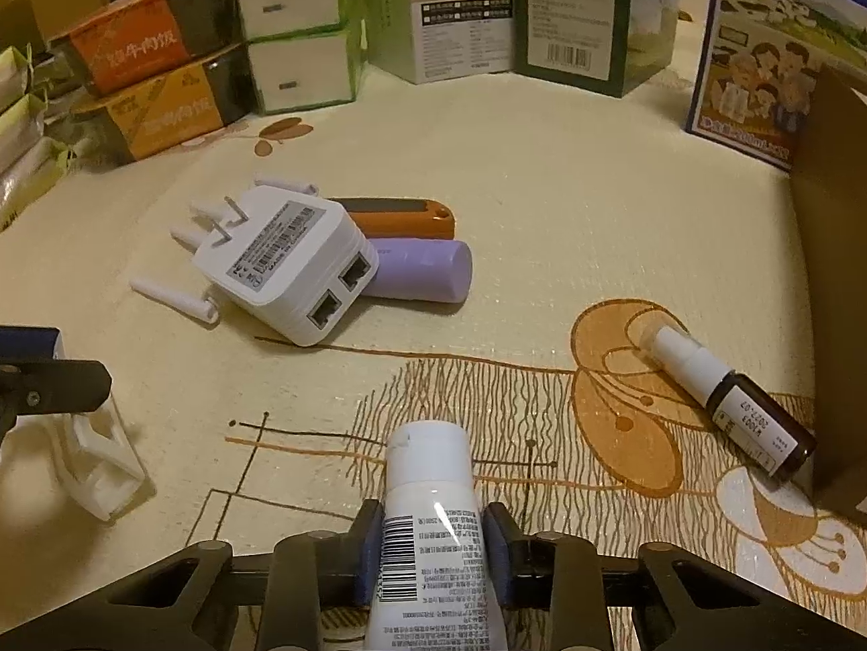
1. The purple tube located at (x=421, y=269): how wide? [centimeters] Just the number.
2.8
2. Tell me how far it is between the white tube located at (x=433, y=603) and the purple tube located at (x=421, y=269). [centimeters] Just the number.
15.1
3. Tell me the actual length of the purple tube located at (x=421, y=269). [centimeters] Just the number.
4.2
